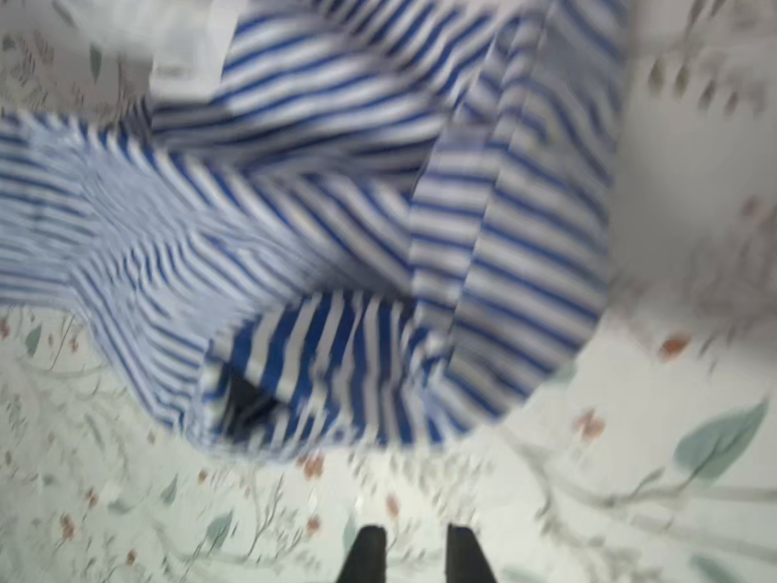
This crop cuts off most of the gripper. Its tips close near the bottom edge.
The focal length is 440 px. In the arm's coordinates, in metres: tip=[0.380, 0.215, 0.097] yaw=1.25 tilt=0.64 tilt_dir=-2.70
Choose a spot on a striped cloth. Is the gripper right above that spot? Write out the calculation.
Striped cloth: at (323, 250)
Where the gripper would land: (516, 445)
Offset right in the image ≈ -0.062 m
Offset up in the image ≈ 0.069 m
Image right, in the arm's axes = (cos(yaw), sin(yaw)) = (cos(1.25), sin(1.25)) = (0.315, 0.949)
Image up, in the arm's axes = (-sin(yaw), cos(yaw)) = (-0.949, 0.315)
Move = offset right * image right + offset up * image up = -0.062 * (0.315, 0.949) + 0.069 * (-0.949, 0.315) = (-0.085, -0.037) m
Goal = tip + move = (0.380, 0.215) + (-0.085, -0.037) = (0.295, 0.178) m
Distance to move = sqrt((-0.085)^2 + (-0.037)^2) = 0.093 m
Lined up (within 0.02 m)? 0.093 >= 0.02, so no
